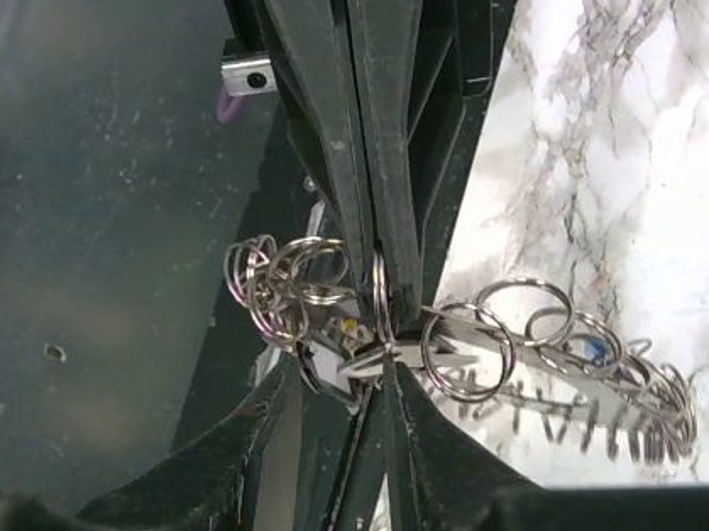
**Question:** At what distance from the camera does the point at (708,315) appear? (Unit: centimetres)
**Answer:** 33.9 cm

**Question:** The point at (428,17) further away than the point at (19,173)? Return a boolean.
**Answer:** false

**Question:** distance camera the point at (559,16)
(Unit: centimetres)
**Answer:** 42.4 cm

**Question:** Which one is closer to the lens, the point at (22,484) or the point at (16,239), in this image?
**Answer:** the point at (22,484)

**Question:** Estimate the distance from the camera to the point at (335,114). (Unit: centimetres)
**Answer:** 13.9 cm

